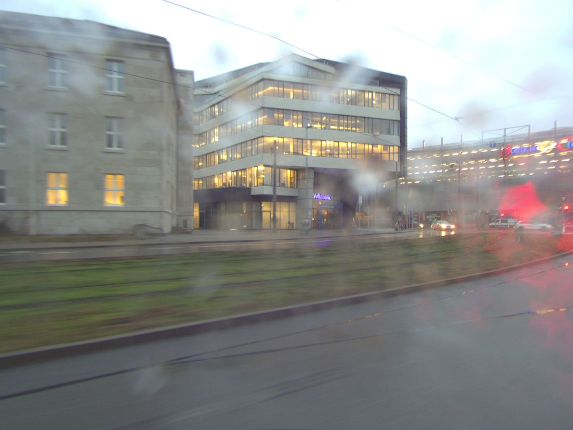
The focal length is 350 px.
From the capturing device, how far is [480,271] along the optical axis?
9192mm

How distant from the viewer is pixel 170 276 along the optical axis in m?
8.15

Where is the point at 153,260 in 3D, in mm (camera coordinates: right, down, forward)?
(-4037, 1335, 10688)

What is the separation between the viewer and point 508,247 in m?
16.5

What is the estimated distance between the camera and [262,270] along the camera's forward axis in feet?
29.5

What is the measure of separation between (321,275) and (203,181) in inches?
2165

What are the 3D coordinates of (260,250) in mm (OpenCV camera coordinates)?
(-1108, 1430, 14702)

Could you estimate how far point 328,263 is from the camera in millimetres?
10384

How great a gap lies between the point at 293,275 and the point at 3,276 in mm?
6296

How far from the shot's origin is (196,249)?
13.9m

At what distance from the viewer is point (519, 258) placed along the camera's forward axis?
11.6 m

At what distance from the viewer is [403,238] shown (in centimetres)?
2380

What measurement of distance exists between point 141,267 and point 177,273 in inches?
61.7

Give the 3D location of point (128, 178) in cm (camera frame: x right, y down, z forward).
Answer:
(-1016, -223, 2271)

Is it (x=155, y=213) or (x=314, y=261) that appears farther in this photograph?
(x=155, y=213)

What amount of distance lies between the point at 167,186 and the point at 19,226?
371 inches

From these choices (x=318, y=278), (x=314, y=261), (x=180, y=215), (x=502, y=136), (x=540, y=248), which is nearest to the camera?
(x=318, y=278)

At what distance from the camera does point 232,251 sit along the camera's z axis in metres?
14.1

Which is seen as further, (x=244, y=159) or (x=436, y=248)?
(x=244, y=159)

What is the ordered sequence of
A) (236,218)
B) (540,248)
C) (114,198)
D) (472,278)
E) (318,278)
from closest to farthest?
1. (318,278)
2. (472,278)
3. (540,248)
4. (114,198)
5. (236,218)

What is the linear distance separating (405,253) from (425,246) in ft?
13.8

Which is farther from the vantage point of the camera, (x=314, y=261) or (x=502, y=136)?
(x=502, y=136)

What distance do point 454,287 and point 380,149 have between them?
4974 cm
